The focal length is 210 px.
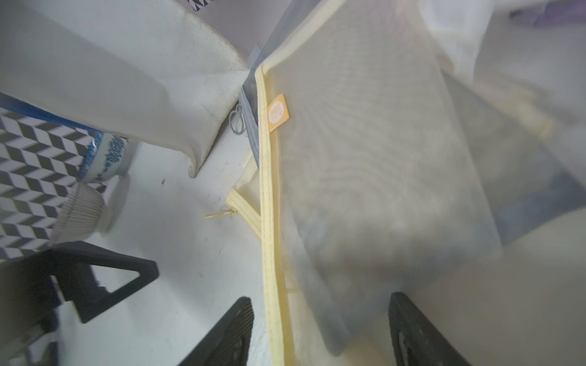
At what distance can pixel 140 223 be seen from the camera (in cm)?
31.1

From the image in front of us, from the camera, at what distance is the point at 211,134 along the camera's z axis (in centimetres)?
24.0

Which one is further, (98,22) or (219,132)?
(219,132)

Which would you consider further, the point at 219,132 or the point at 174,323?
the point at 219,132

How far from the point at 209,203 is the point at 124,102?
4.56 inches

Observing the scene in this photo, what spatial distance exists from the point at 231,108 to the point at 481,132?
22.9cm

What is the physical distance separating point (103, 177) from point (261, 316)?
1.511 feet

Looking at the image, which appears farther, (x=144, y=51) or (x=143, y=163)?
(x=143, y=163)

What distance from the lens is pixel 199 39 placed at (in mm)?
191

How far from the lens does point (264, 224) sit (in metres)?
0.13

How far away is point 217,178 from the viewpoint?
22.8 cm

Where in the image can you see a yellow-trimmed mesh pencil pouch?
(365,174)

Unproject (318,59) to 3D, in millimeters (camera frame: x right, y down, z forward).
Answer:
(7, -91, 151)

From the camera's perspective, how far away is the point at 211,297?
17.6 cm

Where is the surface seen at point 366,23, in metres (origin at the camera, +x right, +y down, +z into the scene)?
(0.040, -0.108, 0.141)

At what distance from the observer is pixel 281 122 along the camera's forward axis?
15.2 centimetres

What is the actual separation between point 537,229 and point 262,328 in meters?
0.15

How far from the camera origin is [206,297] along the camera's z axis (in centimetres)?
18.0
